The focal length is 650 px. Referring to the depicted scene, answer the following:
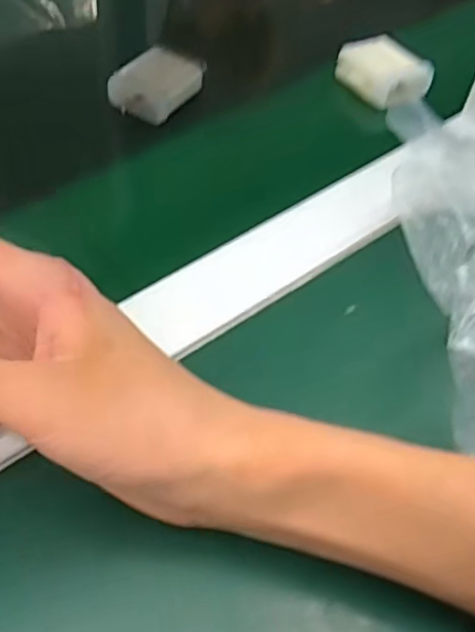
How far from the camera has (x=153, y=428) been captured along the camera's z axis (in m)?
0.196

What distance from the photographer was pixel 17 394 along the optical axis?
19.0 cm

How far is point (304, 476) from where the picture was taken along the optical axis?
8.07 inches

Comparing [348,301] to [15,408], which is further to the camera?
[348,301]

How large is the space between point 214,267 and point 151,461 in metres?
0.152

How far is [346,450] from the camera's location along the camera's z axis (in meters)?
0.207

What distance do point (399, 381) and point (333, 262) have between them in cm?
7.2

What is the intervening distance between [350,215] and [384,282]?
44 millimetres

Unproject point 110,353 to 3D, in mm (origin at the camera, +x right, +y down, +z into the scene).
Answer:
(-40, 12, 203)

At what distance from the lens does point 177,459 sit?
0.197 m

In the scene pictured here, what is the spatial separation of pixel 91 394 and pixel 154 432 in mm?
22

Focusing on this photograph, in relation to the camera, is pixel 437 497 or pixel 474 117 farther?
pixel 474 117

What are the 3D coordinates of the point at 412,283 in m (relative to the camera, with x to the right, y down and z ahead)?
(0.083, -0.015, 0.316)

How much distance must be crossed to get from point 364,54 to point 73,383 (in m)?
0.339

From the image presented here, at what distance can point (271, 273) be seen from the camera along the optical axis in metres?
0.328

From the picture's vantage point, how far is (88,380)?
0.195 metres

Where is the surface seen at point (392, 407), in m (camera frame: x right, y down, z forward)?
(0.069, 0.041, 0.293)

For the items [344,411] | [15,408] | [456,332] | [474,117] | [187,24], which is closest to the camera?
[15,408]

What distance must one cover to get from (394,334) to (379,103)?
0.189 meters

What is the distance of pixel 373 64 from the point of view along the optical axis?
0.436 m

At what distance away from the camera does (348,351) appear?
1.009 feet

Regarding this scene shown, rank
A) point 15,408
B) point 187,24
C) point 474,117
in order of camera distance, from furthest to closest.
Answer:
point 187,24
point 474,117
point 15,408

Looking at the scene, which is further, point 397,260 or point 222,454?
point 397,260
